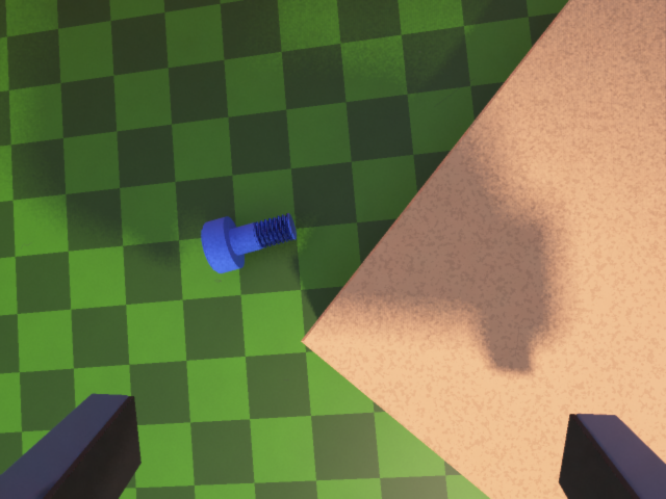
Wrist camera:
1. Pixel (202, 417) and the box at (528, 264): which is further from the camera?
Pixel (202, 417).
2. Next: pixel (129, 497) or pixel (638, 287), which is closer to the camera?
Pixel (638, 287).
3. So how far away from us is the bolt at (242, 239) in this picture in m?
0.192 metres.
4. Pixel (462, 0) is how far from the camera in m?
0.205 metres.
